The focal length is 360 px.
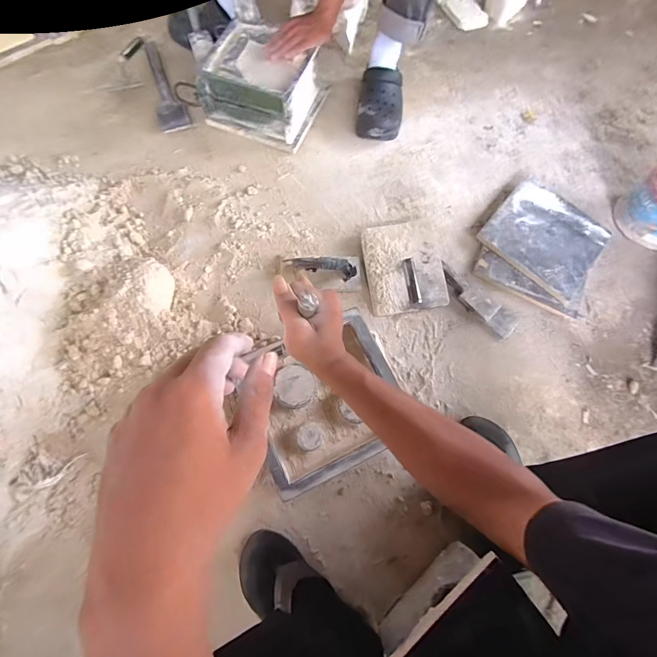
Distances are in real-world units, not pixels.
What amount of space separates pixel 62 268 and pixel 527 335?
3.219ft

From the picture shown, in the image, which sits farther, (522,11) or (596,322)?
(522,11)

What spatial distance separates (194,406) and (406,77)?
1.109 metres

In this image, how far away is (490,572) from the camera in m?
0.459

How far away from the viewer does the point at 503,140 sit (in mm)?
951

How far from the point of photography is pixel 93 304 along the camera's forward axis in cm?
70.7

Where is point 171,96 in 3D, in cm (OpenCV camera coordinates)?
(-40.3, -59.4, 92.2)

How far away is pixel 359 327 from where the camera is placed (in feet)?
2.092

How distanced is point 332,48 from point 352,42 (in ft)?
0.193

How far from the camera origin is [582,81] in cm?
104.8

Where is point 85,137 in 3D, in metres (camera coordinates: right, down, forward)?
(-0.617, -0.484, 0.912)

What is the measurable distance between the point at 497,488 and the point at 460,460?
4.1cm

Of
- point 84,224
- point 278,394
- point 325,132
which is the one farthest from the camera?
point 325,132

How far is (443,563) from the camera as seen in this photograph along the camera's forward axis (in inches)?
23.71

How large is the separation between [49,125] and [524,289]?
49.08 inches

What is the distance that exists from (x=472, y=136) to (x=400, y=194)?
0.284m

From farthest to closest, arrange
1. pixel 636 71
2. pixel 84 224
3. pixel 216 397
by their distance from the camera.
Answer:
pixel 636 71 → pixel 84 224 → pixel 216 397

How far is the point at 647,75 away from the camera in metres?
1.086

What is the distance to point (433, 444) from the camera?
0.379 m

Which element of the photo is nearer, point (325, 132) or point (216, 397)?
point (216, 397)

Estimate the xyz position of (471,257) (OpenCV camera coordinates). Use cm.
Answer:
(32.9, -16.4, 83.0)

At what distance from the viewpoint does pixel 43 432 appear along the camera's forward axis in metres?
0.647

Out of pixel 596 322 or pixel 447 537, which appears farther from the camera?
pixel 596 322
